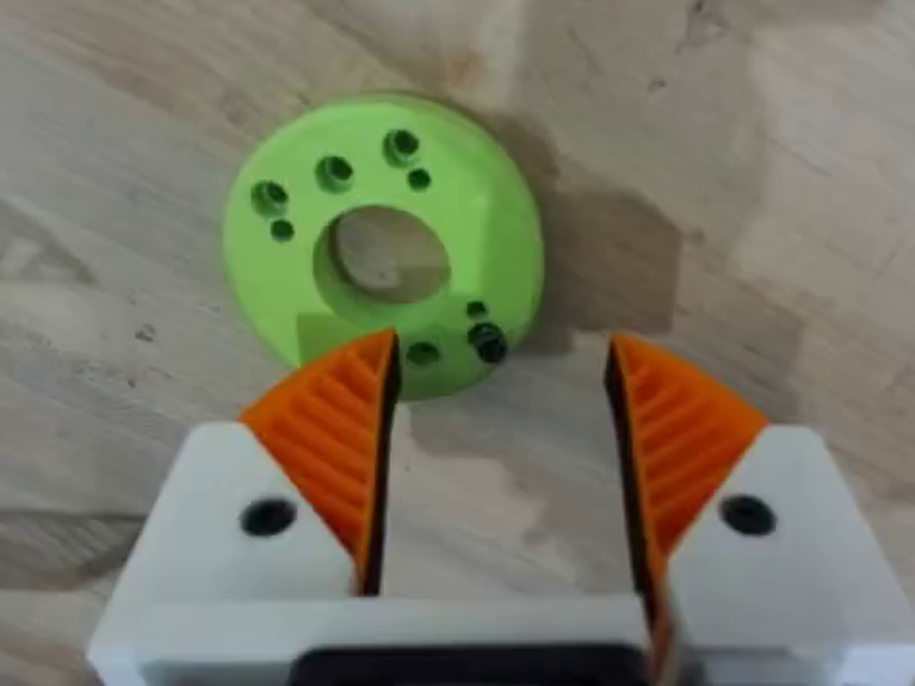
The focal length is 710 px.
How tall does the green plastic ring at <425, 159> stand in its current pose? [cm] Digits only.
2.1

